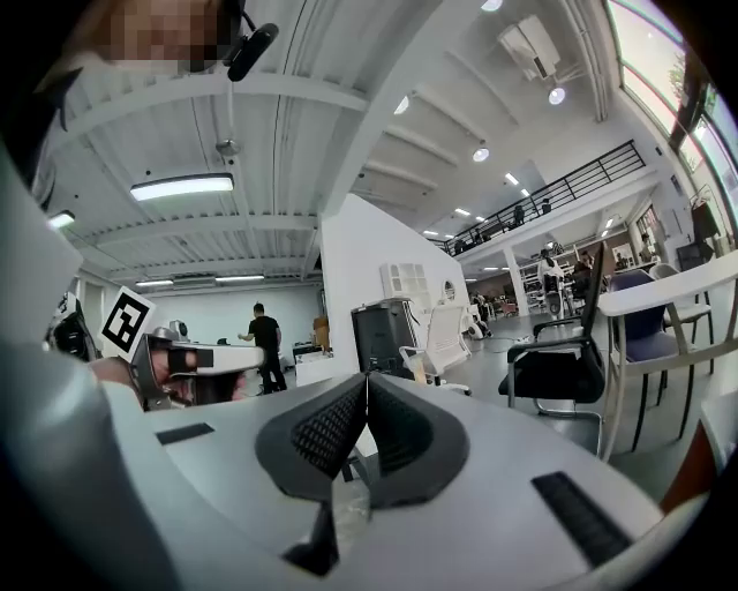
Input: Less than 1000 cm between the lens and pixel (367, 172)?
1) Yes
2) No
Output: 1)
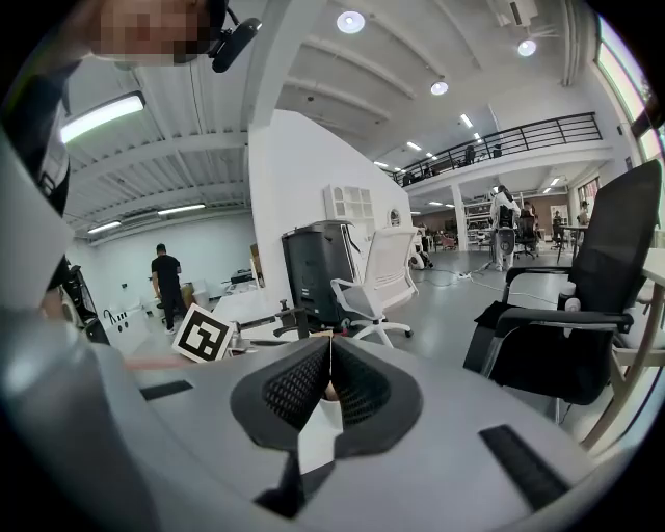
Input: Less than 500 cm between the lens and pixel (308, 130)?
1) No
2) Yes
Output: 2)
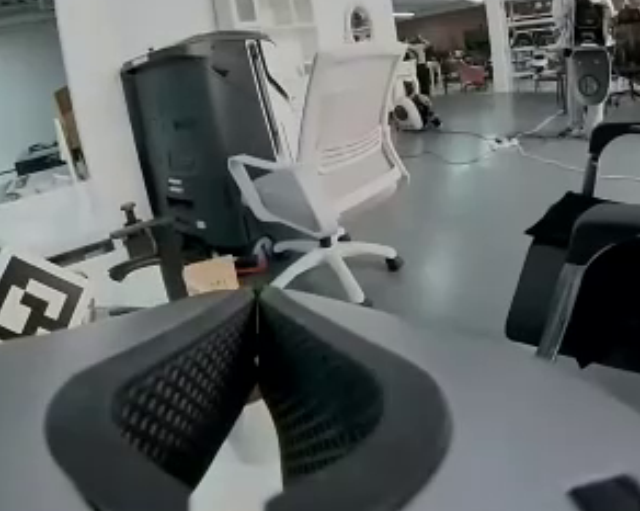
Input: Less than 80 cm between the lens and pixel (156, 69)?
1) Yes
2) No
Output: 2)
